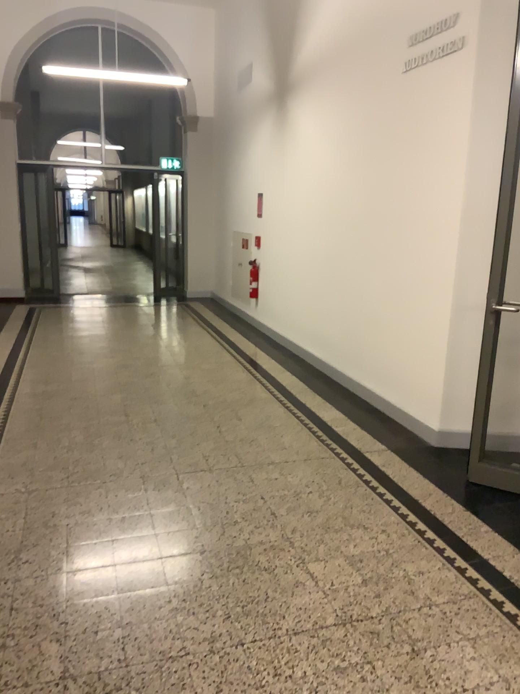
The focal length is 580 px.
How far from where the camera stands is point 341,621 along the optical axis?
7.17ft

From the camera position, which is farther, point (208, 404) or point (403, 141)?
point (208, 404)

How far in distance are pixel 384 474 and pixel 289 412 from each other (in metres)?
1.15

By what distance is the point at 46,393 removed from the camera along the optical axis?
4719 millimetres

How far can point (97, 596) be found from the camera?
229 centimetres

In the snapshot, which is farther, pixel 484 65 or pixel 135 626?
pixel 484 65

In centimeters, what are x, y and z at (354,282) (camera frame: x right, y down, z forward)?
(82, -49, 497)

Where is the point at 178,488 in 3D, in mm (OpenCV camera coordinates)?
(-442, 819, 3193)

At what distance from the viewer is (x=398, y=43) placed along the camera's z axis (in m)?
4.16

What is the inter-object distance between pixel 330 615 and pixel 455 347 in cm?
213

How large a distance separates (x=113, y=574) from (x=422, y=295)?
265cm

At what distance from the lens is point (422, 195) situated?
3.95m

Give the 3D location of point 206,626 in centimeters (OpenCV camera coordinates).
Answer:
(-20, 106, 214)

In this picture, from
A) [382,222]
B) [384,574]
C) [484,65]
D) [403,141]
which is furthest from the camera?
[382,222]

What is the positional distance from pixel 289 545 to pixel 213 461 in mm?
992

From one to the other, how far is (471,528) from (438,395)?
116cm

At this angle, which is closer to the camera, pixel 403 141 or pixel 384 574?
pixel 384 574

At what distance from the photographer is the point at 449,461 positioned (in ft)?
12.0

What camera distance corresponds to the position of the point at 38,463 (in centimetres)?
346

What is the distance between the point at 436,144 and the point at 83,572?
128 inches

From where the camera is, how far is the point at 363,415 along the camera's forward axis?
4.46m

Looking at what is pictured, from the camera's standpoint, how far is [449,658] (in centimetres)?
203

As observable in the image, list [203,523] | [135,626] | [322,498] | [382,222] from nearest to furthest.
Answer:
[135,626]
[203,523]
[322,498]
[382,222]
